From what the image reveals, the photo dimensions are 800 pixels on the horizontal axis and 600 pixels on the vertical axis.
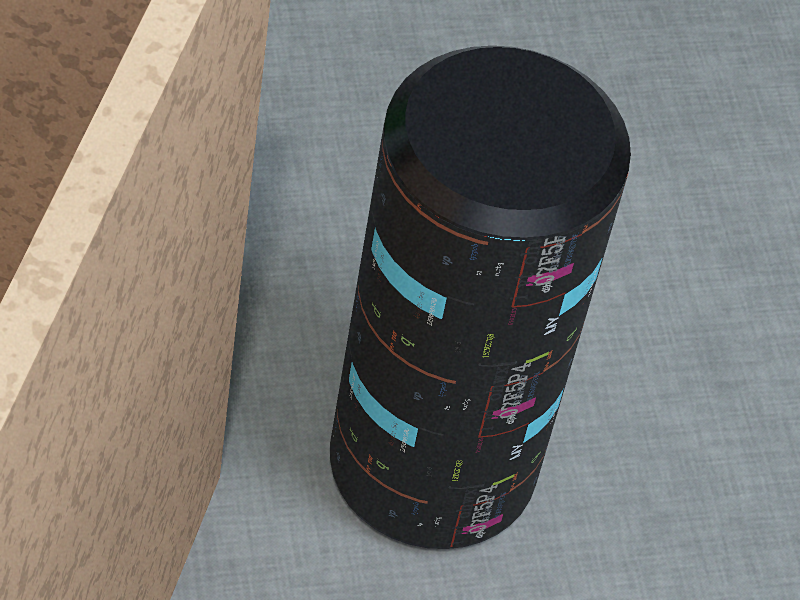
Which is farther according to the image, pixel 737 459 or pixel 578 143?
pixel 737 459

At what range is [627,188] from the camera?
2.298 ft

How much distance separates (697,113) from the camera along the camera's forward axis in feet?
2.363

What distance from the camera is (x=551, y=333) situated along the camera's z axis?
554 millimetres

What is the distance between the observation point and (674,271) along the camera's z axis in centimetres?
68.5

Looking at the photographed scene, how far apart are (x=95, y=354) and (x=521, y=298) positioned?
0.449 feet

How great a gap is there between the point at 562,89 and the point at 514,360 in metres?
0.062

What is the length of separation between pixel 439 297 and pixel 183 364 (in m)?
0.059

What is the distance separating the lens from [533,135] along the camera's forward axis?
0.530 metres

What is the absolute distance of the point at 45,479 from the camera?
1.359 ft

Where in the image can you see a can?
(473,290)

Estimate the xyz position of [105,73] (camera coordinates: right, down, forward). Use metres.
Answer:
(-0.059, -0.046, 0.508)

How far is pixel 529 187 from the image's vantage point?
0.522 metres

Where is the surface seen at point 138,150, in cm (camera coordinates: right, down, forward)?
(-4.2, -2.4, 40.8)

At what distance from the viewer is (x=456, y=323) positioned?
54.5cm

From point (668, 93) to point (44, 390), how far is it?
1.194 ft

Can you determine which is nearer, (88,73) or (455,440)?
(88,73)

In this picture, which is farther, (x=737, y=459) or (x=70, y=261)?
(x=737, y=459)
